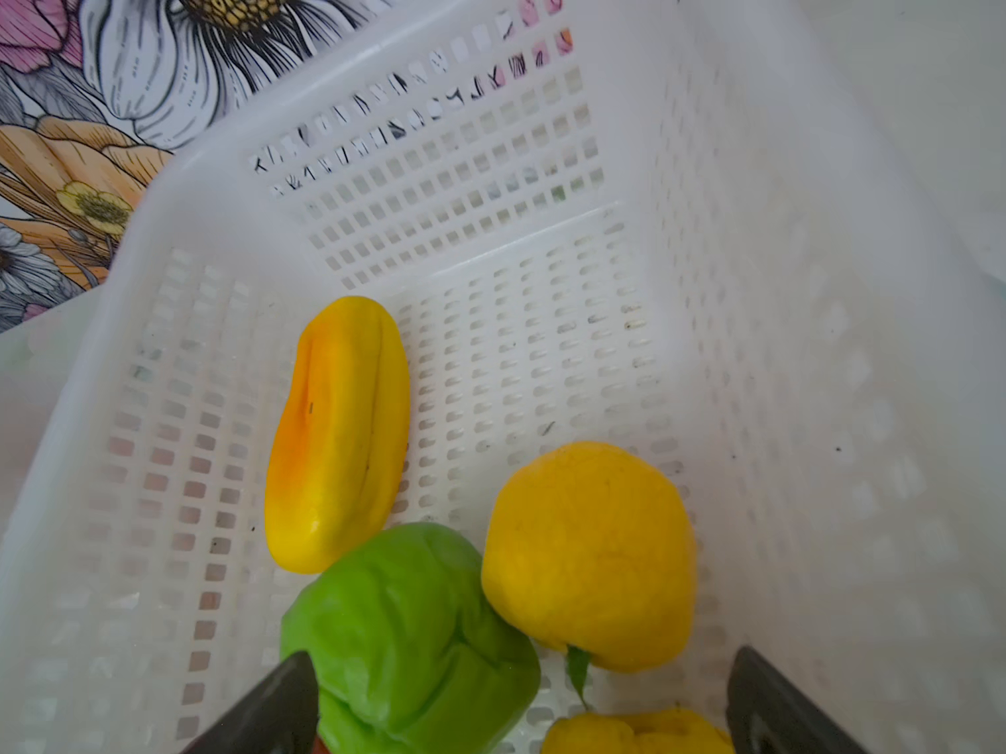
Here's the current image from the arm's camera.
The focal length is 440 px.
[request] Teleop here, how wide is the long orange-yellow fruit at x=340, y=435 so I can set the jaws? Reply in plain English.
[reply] Maybe 0.058 metres.
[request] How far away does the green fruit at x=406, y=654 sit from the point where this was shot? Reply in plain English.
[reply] 0.122 metres, roughly.
